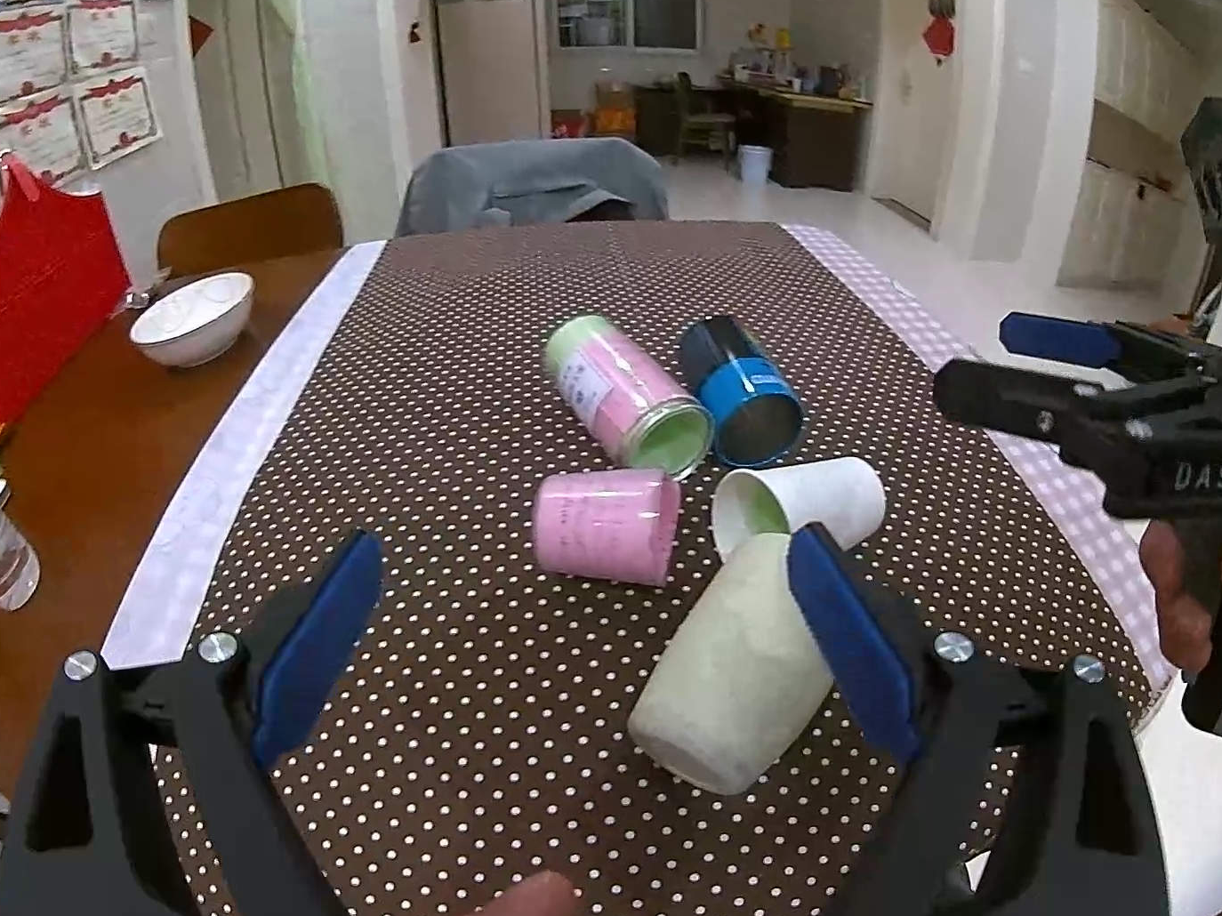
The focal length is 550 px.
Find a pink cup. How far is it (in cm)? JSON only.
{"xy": [605, 523], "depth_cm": 26.9}
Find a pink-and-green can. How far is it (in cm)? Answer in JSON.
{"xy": [627, 398], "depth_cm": 34.3}
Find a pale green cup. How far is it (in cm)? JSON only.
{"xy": [734, 670], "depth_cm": 18.0}
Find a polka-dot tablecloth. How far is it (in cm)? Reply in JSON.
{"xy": [418, 358], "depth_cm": 49.9}
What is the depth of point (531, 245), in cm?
72.5
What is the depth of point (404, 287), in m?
0.63
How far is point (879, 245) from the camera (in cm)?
276.0
